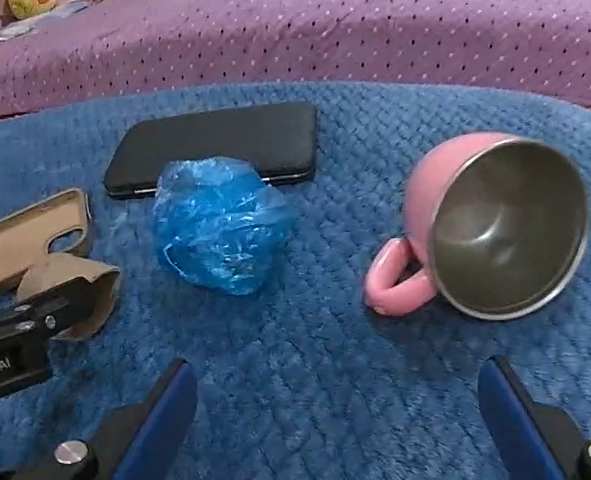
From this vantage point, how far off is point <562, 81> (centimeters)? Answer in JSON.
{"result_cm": 73.9}
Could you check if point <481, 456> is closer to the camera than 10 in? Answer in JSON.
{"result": true}
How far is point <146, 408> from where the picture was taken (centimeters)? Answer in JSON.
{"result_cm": 9.1}
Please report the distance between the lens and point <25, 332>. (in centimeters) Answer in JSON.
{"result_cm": 13.2}
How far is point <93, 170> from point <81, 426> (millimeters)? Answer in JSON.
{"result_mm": 220}
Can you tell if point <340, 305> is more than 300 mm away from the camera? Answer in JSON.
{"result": false}
